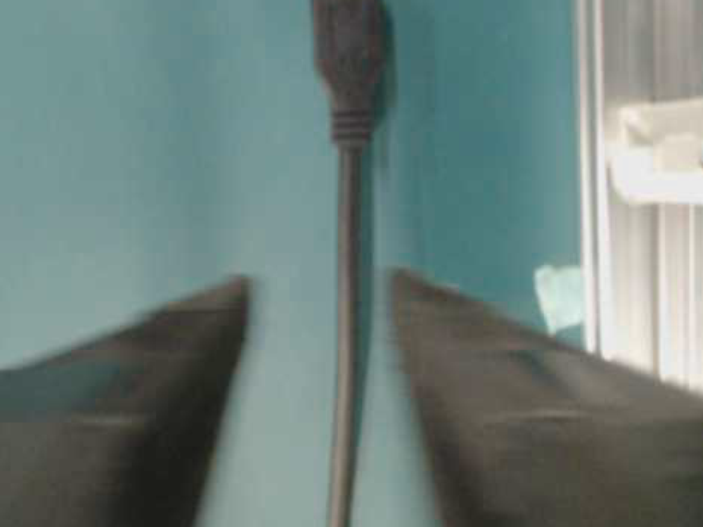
The spot at x=276, y=109 appears at a camera distance of 23 cm.
The spot at x=335, y=88 has a depth from the camera of 22 cm.
In this image, the depth of the spot at x=534, y=170 is roughly 23 cm.
The distance from the camera to the spot at x=41, y=152 comes out to 24 cm.
The depth of the spot at x=393, y=409 is 25 cm.
The depth of the spot at x=511, y=188 is 24 cm.
